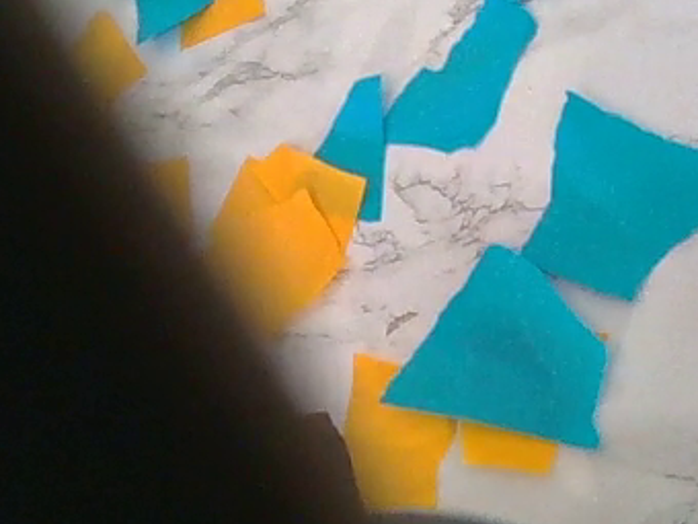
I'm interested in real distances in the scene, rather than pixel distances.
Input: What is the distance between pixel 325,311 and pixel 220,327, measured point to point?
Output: My estimate is 2.0 inches.
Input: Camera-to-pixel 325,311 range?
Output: That's 13.1 inches.
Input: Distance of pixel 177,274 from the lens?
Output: 14.7 inches from the camera.
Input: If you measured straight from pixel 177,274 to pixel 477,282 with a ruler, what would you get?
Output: About 5.7 inches, straight-line.
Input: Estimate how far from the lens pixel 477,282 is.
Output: Approximately 11.9 inches.
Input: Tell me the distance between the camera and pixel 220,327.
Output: Pixel 220,327 sits about 13.9 inches away.
